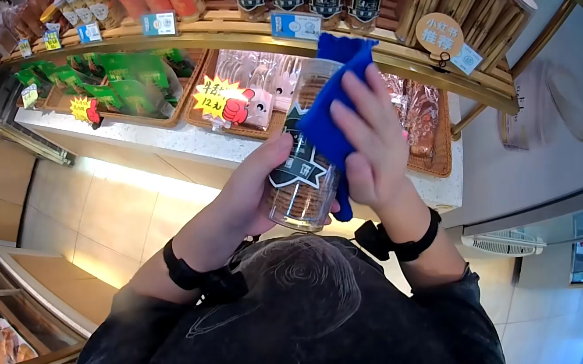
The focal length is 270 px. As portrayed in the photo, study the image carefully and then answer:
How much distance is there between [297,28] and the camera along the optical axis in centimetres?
43.0

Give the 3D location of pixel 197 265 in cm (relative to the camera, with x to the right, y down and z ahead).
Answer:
(-10.3, 9.4, 27.8)

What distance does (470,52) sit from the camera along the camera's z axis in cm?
36.3

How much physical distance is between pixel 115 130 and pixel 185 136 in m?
0.31

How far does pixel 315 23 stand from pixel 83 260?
2.06 metres

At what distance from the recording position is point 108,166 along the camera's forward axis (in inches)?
71.47

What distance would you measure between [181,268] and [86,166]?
6.673 feet

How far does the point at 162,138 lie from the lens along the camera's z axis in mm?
823

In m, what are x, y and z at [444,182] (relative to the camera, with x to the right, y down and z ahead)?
(0.476, 0.004, 0.746)

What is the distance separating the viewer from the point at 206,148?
0.82 metres

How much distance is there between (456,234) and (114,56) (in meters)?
1.50

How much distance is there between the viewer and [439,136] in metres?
0.73

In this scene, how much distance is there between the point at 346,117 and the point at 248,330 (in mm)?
208

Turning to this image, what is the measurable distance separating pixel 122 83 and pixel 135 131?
23.3 cm

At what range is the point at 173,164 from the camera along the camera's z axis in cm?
105.7

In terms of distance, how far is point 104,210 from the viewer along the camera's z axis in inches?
59.02

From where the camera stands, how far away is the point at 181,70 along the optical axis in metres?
0.82

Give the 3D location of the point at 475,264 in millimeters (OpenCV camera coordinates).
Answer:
(936, 416, 1086)
